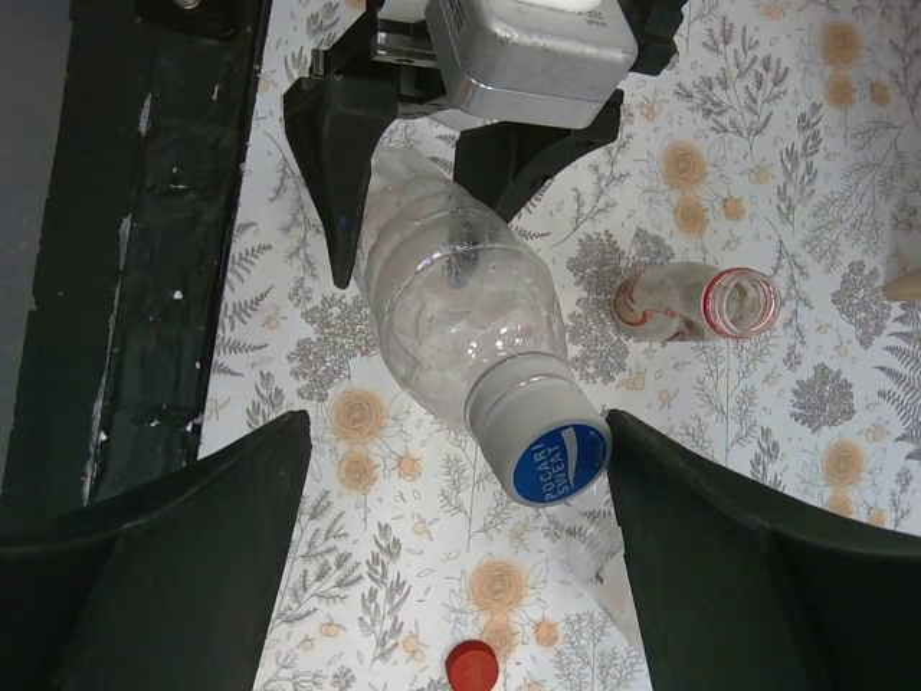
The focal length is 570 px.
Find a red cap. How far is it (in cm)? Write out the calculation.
Position in the image: (471, 662)
Edges: (446, 665), (498, 665)
Apparent size = 498 − 446 = 52 px
Physical size ≈ 4.0 cm
Depth = focal length × physical size ÷ apparent size = 570 × 4.0 ÷ 52 = 43.8 cm
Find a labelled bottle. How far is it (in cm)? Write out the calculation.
Position in the image: (458, 294)
Edges: (408, 392), (541, 261)
Apparent size = √((541 − 408)² + (392 − 261)²) = 187 px
Physical size ≈ 5.9 cm
Depth = focal length × physical size ÷ apparent size = 570 × 5.9 ÷ 187 = 18.0 cm
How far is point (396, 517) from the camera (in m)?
0.427
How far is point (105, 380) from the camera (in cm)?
39.8
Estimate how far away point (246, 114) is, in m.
0.413
